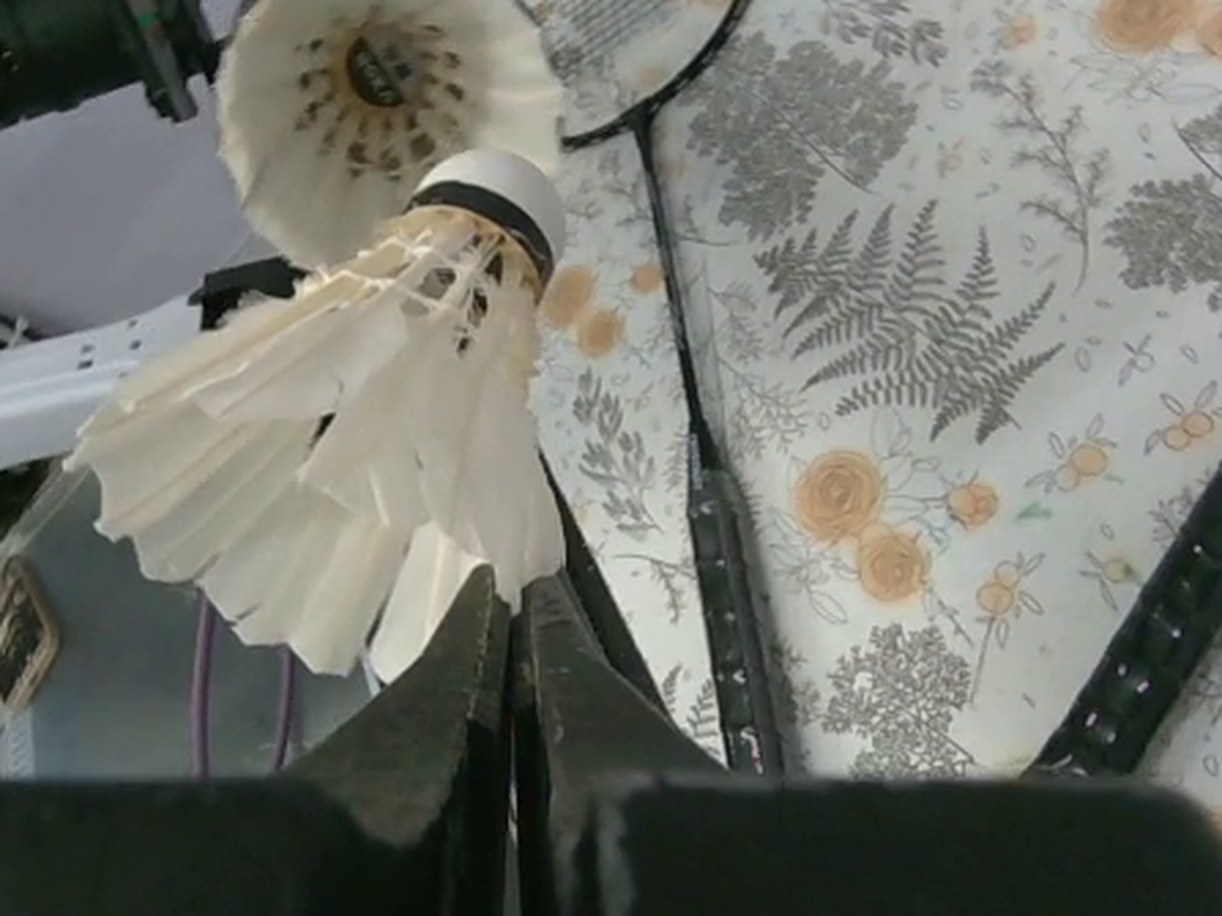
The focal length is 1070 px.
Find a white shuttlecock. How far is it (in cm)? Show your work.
Position in the image: (386, 56)
Edges: (225, 154), (533, 19)
Apparent span = √((533 - 225)² + (154 - 19)²) = 336 px
Physical span ≈ 6.3 cm
Depth = focal length · physical span / apparent span = 1070 · 6.3 / 336 = 20.1 cm
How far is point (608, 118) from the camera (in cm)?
63.7
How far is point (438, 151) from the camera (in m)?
0.218
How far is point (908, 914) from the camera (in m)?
0.031
